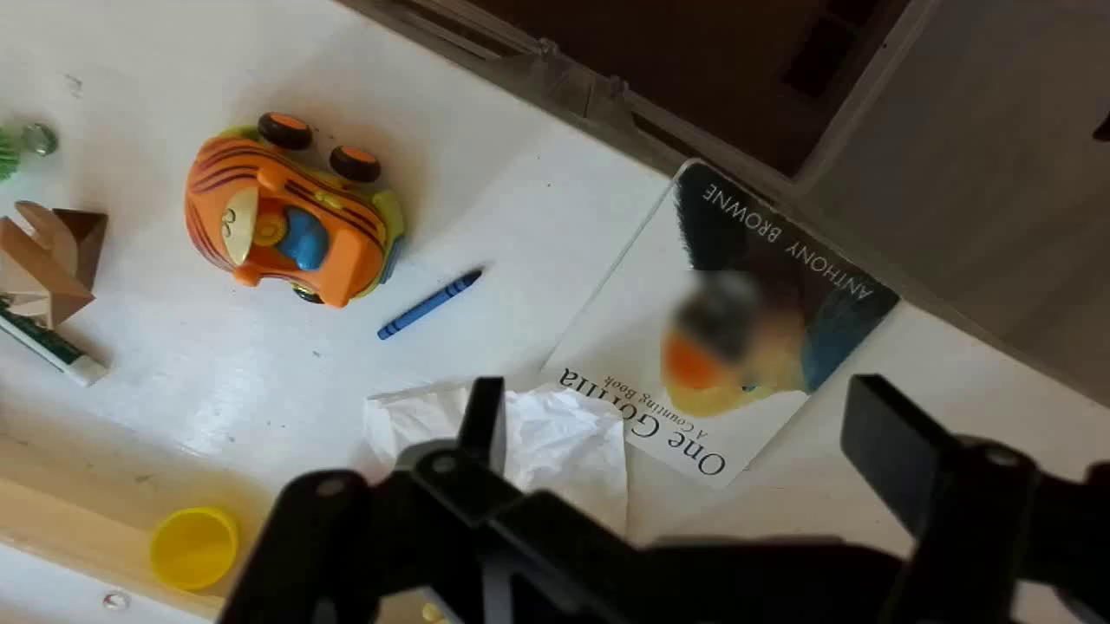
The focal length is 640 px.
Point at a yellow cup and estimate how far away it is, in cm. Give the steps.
Position in the image: (194, 544)
Edges: (194, 508), (194, 590)
Size in the image = 590 − 508 = 82 px
Actual size ≈ 6.1 cm
Distance from the camera = focal length × actual size / size in the image = 640 × 6.1 / 82 = 47.6 cm
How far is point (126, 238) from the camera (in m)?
0.419
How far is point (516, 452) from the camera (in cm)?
44.4
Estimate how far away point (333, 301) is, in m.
0.360
